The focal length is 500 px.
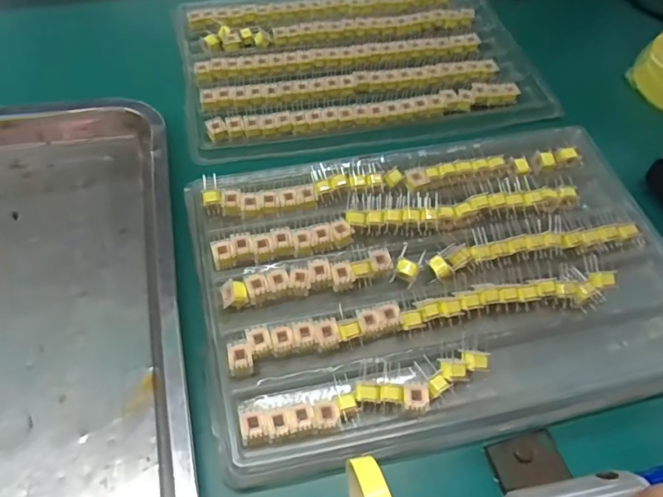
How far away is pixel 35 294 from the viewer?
0.316 m

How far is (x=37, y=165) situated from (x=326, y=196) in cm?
22.8

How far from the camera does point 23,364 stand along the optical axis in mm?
291

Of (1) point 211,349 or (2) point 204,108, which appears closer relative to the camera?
(1) point 211,349

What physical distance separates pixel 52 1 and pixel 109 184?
0.477 m

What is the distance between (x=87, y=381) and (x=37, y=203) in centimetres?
14.9

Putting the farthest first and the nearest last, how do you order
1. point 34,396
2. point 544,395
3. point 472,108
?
point 472,108 → point 544,395 → point 34,396

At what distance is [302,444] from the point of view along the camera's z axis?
10.77 inches

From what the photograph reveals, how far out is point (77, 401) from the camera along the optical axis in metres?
0.283

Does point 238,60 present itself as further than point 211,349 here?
Yes

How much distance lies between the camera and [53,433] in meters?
0.272

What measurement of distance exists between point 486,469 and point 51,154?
37.8cm

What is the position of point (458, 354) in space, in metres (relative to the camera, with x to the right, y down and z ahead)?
(0.075, 0.064, 0.309)

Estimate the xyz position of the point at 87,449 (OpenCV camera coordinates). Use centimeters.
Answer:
(-13.8, 11.3, 27.0)

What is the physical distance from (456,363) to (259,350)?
11.6cm

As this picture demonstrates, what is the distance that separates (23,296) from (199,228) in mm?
125

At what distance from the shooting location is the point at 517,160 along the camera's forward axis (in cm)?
39.9

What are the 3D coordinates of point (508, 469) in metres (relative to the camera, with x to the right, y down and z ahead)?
(0.099, 0.125, 0.293)

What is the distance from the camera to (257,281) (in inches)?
12.40

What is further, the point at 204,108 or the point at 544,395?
the point at 204,108

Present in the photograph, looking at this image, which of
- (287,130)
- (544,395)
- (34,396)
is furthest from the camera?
(287,130)

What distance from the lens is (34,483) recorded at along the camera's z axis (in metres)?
0.258

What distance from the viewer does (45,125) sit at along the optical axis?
381 mm
